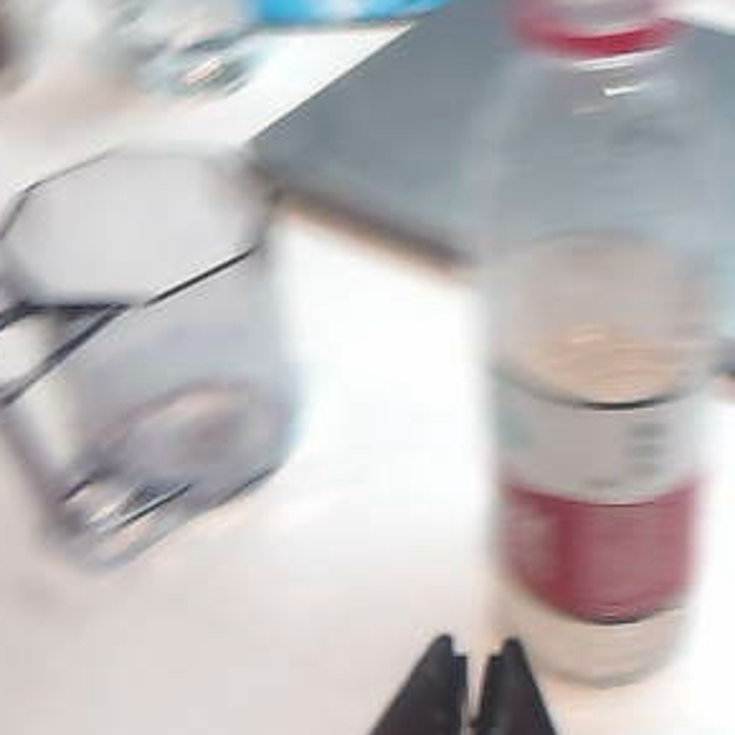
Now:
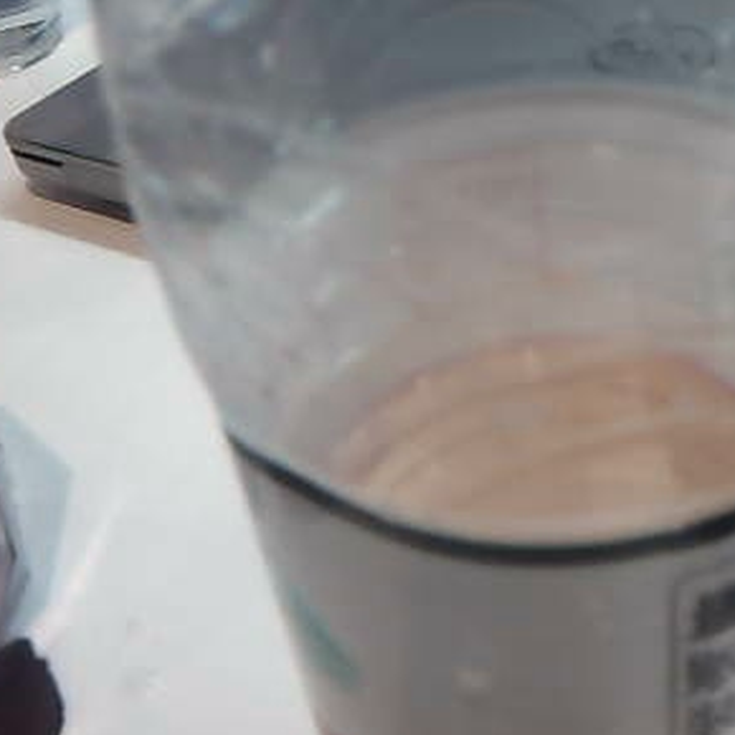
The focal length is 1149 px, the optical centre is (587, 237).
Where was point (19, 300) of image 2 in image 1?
hidden
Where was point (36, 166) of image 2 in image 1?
[266, 173]
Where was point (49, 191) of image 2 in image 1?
[259, 192]
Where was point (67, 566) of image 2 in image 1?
[301, 424]
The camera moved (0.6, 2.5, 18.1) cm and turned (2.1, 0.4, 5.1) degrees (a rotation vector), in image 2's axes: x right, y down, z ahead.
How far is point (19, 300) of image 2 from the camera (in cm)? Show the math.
Same point in image 1: hidden, so can't triangulate
Depth by eye ≈ 30.6 cm
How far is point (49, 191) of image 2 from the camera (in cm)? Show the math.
Same point in image 1: (259, 192)
Lens distortion: small
With the camera's turn undone = (259, 192) rotated by (-2.1, -0.4, -5.1) degrees = (250, 264)
Disparity in x = 250 - 49 = 201 px
Pixels from centre = 250 - 587 = -337 px
Depth = (focal length * move right - pixels from centre * move ahead) / disparity = (1149 * 0.6 - (-337) * 18.1) / 201 = (689.4 - (-6099.7)) / 201 = 6789.1 / 201 = 33.8 cm
